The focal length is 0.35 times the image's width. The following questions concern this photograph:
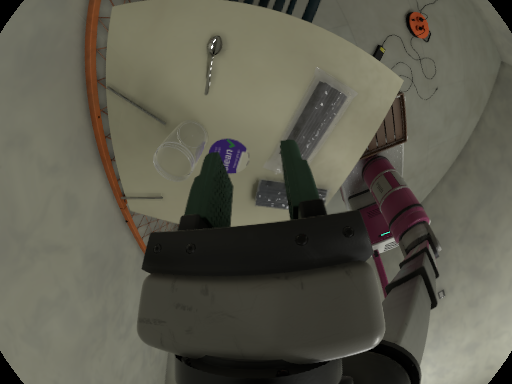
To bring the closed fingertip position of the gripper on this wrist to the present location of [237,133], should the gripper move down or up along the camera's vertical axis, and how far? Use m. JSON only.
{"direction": "up", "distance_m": 0.125}

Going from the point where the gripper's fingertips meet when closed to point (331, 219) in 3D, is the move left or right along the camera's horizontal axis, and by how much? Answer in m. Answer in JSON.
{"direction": "right", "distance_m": 0.030}

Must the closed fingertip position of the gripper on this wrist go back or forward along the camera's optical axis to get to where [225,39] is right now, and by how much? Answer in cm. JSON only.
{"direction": "forward", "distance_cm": 14.4}

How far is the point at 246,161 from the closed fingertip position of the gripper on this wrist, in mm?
362

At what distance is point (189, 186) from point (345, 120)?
0.491 m

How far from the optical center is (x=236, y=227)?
0.070 m

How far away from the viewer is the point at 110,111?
362 millimetres

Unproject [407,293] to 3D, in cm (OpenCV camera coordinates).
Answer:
(20.1, 13.5, 15.4)

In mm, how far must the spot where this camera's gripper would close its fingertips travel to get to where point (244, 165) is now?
370

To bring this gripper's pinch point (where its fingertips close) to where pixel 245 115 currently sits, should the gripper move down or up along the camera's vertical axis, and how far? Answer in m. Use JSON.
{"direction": "up", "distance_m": 0.159}

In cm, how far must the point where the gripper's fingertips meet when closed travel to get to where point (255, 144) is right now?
33.5

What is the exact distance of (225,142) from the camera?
1.465ft

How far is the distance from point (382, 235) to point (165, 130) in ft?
3.951

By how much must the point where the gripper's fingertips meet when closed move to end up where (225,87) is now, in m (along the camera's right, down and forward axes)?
(-0.066, -0.211, 0.220)

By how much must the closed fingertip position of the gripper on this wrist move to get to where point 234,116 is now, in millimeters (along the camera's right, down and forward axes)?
(-49, -158, 268)

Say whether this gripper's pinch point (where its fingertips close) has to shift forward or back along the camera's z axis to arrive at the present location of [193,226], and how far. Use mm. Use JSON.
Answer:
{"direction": "back", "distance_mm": 50}

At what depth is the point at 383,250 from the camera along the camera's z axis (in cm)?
95.3

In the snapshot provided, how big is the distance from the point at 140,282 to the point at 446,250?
9.245 ft

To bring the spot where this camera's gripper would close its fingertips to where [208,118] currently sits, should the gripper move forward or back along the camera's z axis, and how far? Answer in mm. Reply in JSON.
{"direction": "forward", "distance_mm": 271}

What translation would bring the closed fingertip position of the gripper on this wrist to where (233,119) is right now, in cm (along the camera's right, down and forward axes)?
(-5.2, -15.3, 27.4)
